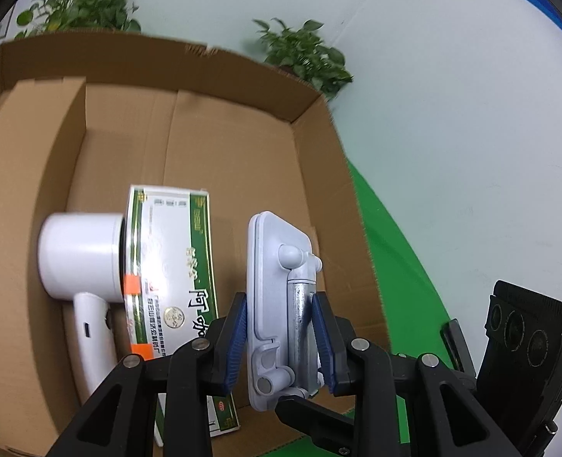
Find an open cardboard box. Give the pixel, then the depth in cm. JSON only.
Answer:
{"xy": [243, 80], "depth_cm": 28.3}

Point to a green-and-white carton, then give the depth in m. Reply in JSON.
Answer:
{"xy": [174, 278], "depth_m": 0.166}

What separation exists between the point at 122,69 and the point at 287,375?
0.357 m

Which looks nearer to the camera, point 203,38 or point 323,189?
point 323,189

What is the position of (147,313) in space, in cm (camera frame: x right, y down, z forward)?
(-9.5, 6.0, 14.1)

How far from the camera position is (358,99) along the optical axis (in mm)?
810

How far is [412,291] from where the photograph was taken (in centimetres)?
47.8

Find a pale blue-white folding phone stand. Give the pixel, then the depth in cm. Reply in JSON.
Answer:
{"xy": [278, 278], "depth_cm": 12.7}

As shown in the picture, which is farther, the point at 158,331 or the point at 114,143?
the point at 114,143

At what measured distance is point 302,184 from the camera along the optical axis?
1.137 ft

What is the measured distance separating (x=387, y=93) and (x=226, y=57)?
703mm

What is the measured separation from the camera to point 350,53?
0.834 metres

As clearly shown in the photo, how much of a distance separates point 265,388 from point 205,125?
0.295 m

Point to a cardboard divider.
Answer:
(23, 185)

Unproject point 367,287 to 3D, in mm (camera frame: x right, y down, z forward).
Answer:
(96, 66, 246)

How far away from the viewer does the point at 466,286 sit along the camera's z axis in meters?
0.479

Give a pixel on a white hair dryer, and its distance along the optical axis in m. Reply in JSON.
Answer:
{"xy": [81, 254], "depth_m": 0.120}

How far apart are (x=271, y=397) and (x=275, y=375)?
0.014 metres

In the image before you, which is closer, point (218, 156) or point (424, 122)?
point (218, 156)

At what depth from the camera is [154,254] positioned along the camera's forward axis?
163 millimetres

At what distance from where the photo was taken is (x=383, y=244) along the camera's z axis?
0.527 m

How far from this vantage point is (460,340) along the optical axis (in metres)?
0.431
